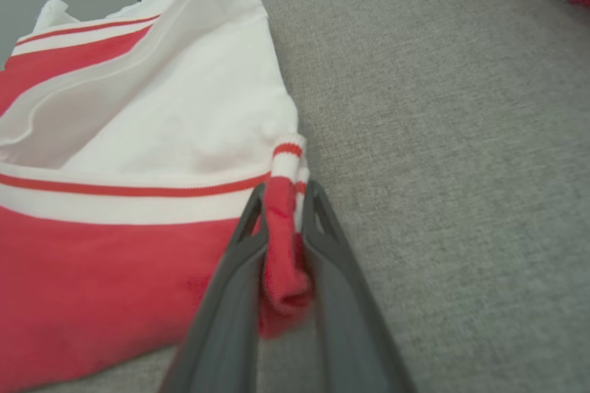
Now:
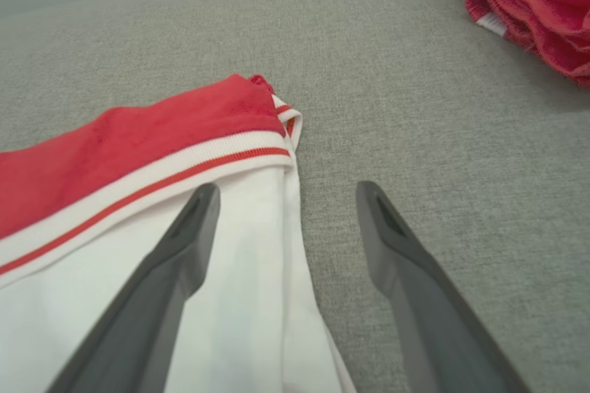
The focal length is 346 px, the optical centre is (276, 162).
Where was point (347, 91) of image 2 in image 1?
[366, 111]
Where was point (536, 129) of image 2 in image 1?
out of view
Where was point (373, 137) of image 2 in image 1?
[418, 178]
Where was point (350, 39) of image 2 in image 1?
[356, 38]
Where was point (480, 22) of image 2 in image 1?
out of view
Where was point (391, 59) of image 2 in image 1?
[418, 55]
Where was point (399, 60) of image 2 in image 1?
[429, 55]
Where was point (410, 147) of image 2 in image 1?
[479, 187]
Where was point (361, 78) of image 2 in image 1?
[381, 89]
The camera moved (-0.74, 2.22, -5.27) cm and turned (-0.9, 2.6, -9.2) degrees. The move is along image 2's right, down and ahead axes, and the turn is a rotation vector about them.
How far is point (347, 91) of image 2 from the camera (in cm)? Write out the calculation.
Same point in image 1: (366, 111)
Lens distortion: small
With the camera's turn undone = (366, 111) rotated by (0.9, -2.6, 9.2) degrees = (357, 120)
Parallax in y = 120 - 91 = 29 px
Pixels from centre = 120 - 162 = -42 px
Depth = (focal length * move down - pixels from centre * move ahead) / parallax = (346 * 2.22 - (-42) * (-5.27)) / 29 = (768.12 - 221.34) / 29 = 546.78 / 29 = 18.9 cm
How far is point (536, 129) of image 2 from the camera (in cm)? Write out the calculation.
Same point in image 1: out of view, so can't triangulate
Depth by eye ≈ 15.6 cm
